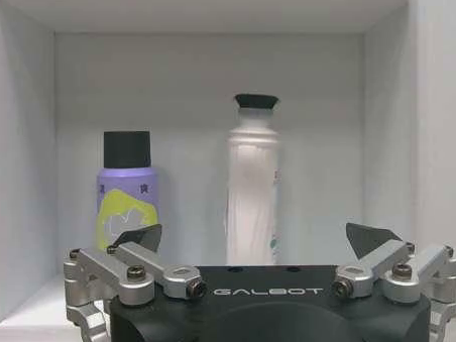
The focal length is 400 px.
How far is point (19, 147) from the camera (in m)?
0.276
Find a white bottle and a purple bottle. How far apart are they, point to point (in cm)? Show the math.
White bottle: at (251, 243), depth ≈ 27.9 cm
Purple bottle: at (126, 185), depth ≈ 27.7 cm
Offset in the image plane ≈ 9.7 cm
Depth offset = 27.9 - 27.7 = 0.2 cm
Total distance = sqrt(offset in the image plane^2 + depth offset^2) = sqrt(9.7^2 + 0.2^2) = 9.7 cm
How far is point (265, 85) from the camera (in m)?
0.348
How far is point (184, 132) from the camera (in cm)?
34.7
